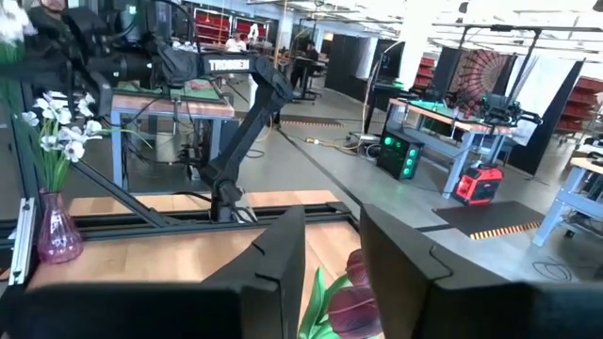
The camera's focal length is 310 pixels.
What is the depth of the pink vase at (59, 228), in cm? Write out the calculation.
True span ≈ 13.6 cm
Endpoints: (59, 193), (59, 263)
Apparent span = 263 - 193 = 70 px
Distance = focal length · true span / apparent span = 310 · 13.6 / 70 = 60.2 cm
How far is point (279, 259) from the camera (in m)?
0.065
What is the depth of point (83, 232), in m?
0.649
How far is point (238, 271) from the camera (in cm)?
6.1
